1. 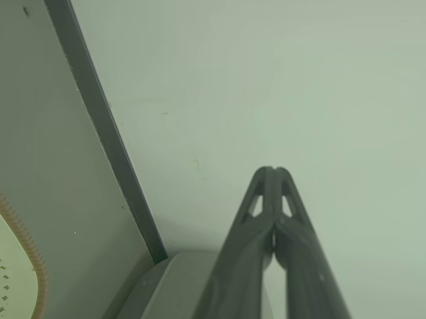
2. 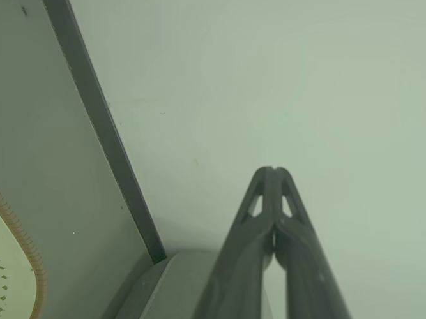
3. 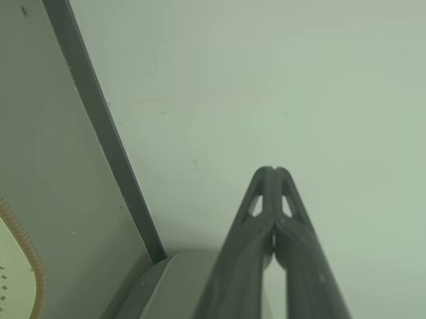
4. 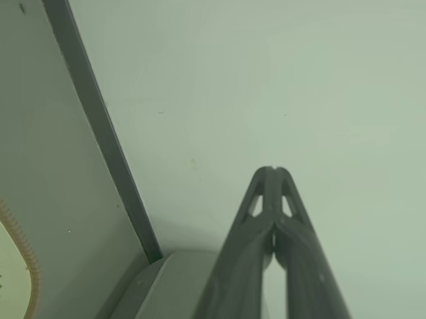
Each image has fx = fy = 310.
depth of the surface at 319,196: 27 inches
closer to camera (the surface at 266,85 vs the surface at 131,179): the surface at 266,85
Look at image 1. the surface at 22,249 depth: 17 inches
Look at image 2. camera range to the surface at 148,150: 29 inches
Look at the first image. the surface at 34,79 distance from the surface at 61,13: 5 inches
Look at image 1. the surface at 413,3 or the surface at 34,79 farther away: the surface at 34,79
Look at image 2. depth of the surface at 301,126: 24 inches
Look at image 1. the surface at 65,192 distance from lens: 26 inches
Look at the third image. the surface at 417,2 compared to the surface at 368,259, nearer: the surface at 417,2
